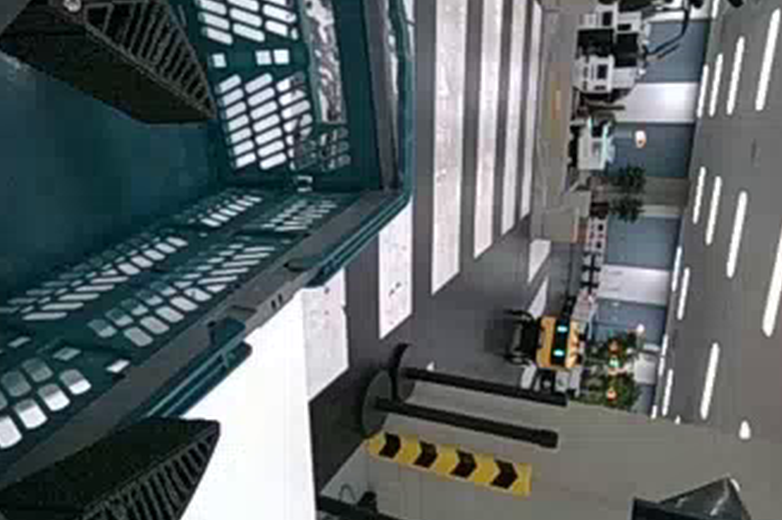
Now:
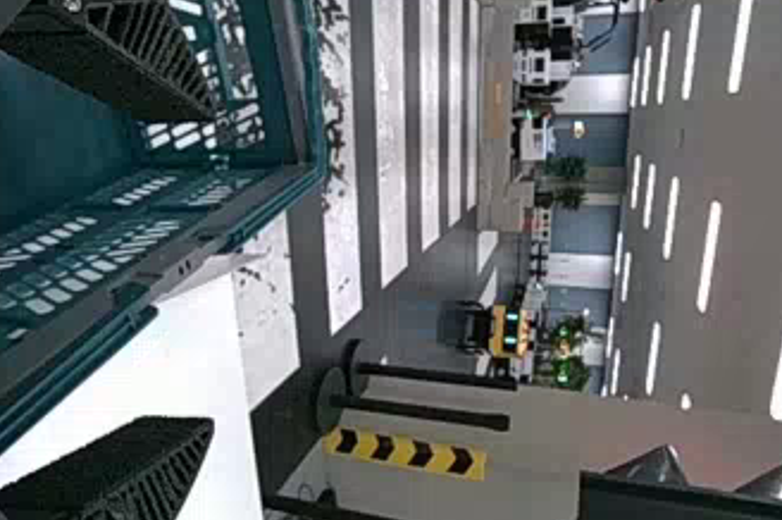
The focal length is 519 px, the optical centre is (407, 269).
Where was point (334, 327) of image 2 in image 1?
[384, 331]
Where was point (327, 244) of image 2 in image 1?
[381, 249]
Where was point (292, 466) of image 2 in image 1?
[335, 466]
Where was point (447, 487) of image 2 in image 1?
[489, 501]
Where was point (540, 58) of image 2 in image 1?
[602, 65]
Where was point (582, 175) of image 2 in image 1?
[641, 186]
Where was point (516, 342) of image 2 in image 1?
[564, 355]
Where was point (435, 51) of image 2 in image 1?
[496, 56]
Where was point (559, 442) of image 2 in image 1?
[608, 463]
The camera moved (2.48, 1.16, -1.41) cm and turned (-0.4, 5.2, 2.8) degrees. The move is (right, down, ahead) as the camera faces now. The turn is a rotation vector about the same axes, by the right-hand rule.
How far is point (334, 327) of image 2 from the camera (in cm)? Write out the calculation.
Match in image 1: (384, 331)
Lens distortion: small
Corrected for the turn = (384, 331) rotated by (0.4, -5.2, -2.8) degrees = (340, 330)
Disparity in x = 340 − 334 = 6 px, too small to triangulate
Estimated depth ≈ 259.3 cm
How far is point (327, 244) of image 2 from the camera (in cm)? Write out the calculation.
Match in image 1: (381, 249)
Lens distortion: small
Corrected for the turn = (381, 249) rotated by (0.4, -5.2, -2.8) degrees = (332, 248)
Disparity in x = 332 − 327 = 5 px, too small to triangulate
Estimated depth ≈ 244.5 cm
